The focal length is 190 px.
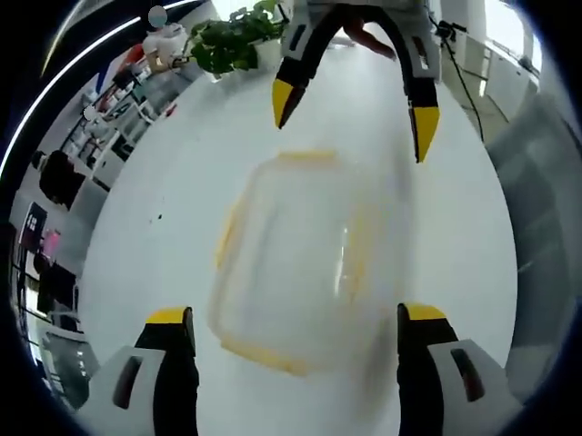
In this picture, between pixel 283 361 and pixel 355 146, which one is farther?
pixel 355 146

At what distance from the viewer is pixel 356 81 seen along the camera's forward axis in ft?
1.144

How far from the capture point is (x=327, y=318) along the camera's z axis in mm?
173

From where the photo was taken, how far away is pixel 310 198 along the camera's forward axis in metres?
0.240

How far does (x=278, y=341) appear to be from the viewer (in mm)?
174

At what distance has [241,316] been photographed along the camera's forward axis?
197mm

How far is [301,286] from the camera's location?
19.6 centimetres

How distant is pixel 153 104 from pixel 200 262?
2678 millimetres

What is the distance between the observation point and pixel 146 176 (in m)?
0.433

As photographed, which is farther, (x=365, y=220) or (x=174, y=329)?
(x=365, y=220)

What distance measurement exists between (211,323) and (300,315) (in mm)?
117

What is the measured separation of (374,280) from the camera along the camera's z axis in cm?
17.7

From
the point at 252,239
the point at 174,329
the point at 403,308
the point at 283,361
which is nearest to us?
the point at 174,329

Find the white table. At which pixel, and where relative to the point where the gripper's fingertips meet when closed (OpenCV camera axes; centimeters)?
(174, 191), offset (-25.0, -10.8, 21.7)

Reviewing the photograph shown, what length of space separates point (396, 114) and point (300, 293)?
322mm

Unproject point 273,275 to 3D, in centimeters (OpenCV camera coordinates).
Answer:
(-2.5, 6.4, 21.0)

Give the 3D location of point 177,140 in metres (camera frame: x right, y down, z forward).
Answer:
(-0.347, -0.231, 0.457)

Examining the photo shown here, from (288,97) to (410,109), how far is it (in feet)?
0.338
